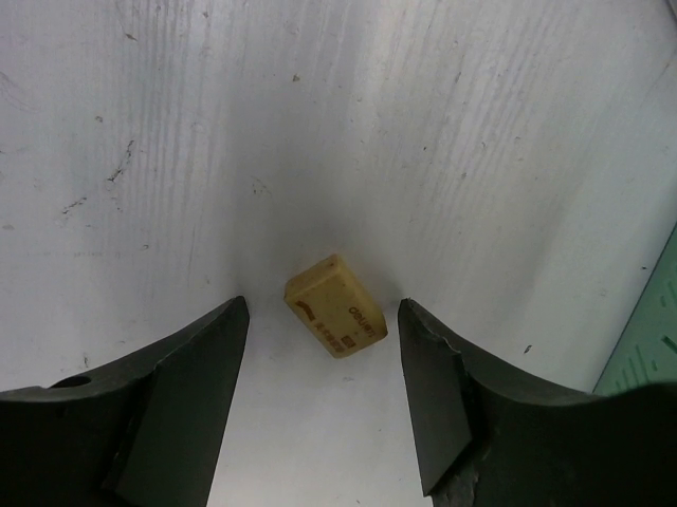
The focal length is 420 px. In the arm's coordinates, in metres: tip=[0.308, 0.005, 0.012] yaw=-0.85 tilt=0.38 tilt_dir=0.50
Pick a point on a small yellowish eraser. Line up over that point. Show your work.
Small yellowish eraser: at (335, 320)
Going straight down, the gripper lands at: (321, 305)
Offset right in the image ≈ 0.004 m
Offset up in the image ≈ 0.002 m
Image right, in the arm's axes = (cos(yaw), sin(yaw)) = (cos(-0.85), sin(-0.85)) = (0.660, -0.751)
Image up, in the arm's axes = (-sin(yaw), cos(yaw)) = (0.751, 0.660)
Move = offset right × image right + offset up × image up = 0.004 × (0.660, -0.751) + 0.002 × (0.751, 0.660) = (0.004, -0.002) m
Target = tip + move = (0.308, 0.005) + (0.004, -0.002) = (0.312, 0.003) m
Length of the move = √(0.004² + (-0.002)²) = 0.004 m
Already lined up (within 0.02 m)? 0.004 < 0.02, so yes
